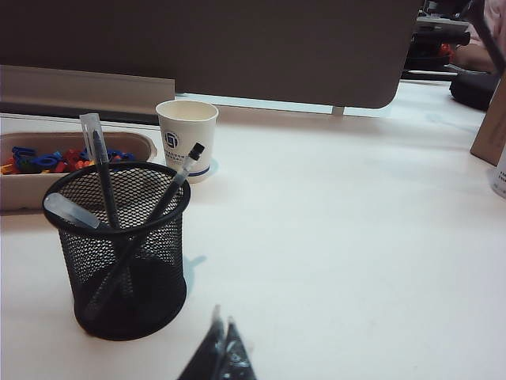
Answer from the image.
Q1. distance left right from fingers to the white paper cup at 179,131? Measure in mm. Just the number. Positive means right.
A1. -85

Q2. how much distance between gripper fingers and the pen container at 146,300
Measure in mm. Just the number.
A2. 173

Q3. How far must the jaws travel forward to reach the level of the white paper cup at 179,131? Measure in mm. Just the number.
A3. 313

